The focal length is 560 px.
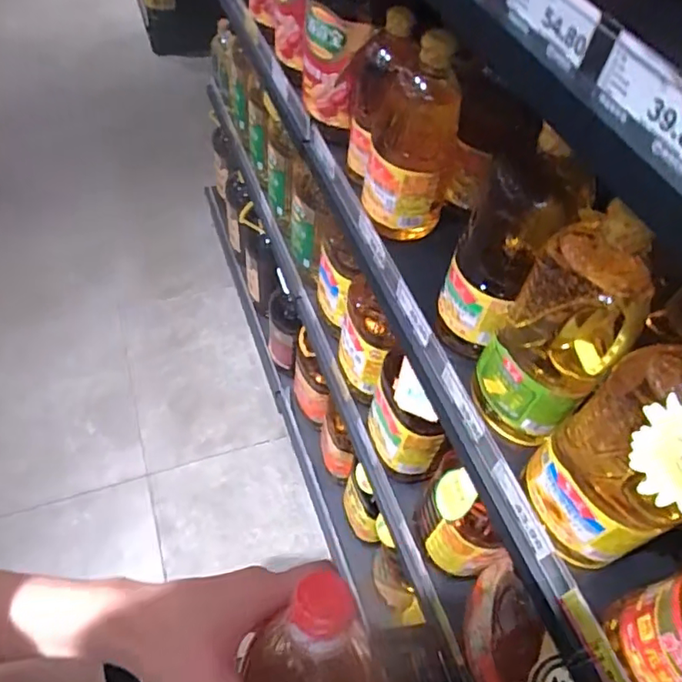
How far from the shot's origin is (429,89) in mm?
645

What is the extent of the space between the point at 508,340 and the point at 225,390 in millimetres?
1187

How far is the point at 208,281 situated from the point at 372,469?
107.8cm

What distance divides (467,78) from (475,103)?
35 mm

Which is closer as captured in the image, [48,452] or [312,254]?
[312,254]

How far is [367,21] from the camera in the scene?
2.446 ft

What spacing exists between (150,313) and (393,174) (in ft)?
4.045

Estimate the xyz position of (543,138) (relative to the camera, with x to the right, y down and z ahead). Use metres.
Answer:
(0.177, -0.177, 0.487)

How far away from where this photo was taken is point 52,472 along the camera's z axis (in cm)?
147.9

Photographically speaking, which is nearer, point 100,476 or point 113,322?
point 100,476

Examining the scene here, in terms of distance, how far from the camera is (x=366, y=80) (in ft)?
2.397

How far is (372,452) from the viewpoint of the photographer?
1.017m

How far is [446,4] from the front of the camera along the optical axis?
0.649 m

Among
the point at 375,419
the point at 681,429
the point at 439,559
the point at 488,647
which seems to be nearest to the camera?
the point at 681,429

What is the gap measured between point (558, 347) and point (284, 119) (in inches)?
31.12

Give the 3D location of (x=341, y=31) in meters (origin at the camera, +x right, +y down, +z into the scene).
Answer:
(0.001, -0.415, 0.747)

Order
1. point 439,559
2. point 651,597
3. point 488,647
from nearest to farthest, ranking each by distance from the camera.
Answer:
point 651,597 → point 488,647 → point 439,559

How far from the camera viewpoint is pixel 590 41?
0.338 meters

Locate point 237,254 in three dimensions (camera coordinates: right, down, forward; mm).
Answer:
(-307, -256, 1647)

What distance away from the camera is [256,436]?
1.528 meters

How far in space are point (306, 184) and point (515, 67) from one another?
1.844 feet

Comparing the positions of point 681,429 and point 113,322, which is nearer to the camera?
point 681,429

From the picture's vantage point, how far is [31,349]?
5.691ft
